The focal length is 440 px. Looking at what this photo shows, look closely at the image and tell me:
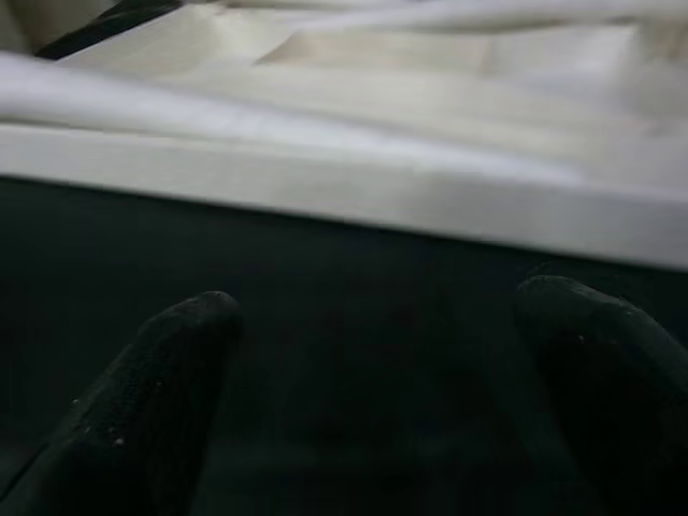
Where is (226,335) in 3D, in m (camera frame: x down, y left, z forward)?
(0.016, 0.025, 0.089)

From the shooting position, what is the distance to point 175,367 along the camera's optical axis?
0.07m

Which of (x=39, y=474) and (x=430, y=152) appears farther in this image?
(x=430, y=152)

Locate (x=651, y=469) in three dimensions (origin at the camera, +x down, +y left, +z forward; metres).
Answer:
(0.030, -0.043, 0.061)

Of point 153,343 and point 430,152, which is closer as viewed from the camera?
point 153,343

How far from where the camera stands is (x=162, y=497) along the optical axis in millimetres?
61

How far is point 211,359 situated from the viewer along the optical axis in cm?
8.2

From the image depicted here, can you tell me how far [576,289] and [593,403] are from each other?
0.02 m

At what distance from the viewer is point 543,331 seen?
0.09 m

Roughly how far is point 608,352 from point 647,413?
0.40 inches

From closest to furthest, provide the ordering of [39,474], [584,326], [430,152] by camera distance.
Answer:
1. [39,474]
2. [584,326]
3. [430,152]

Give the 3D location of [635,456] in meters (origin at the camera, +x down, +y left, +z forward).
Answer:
(0.029, -0.042, 0.064)

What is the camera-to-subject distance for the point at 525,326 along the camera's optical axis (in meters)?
0.09

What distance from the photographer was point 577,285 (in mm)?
87

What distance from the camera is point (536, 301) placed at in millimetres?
90

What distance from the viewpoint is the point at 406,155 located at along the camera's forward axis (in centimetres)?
14.0

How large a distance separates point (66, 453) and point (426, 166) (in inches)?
4.50

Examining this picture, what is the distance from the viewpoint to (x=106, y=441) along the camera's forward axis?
5.6 cm

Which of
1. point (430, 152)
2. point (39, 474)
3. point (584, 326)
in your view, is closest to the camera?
point (39, 474)

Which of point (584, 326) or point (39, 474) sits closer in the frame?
point (39, 474)

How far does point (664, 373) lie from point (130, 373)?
0.250ft
